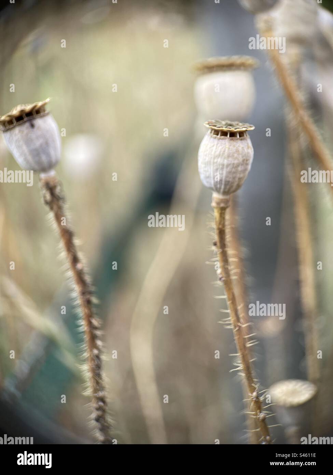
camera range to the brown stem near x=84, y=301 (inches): 4.3
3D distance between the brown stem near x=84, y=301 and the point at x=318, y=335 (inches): 2.5
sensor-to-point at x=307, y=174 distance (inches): 5.4
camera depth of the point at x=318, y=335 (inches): 5.7
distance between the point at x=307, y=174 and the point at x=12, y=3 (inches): 2.9
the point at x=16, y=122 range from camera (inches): 3.8
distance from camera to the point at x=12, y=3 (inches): 5.0
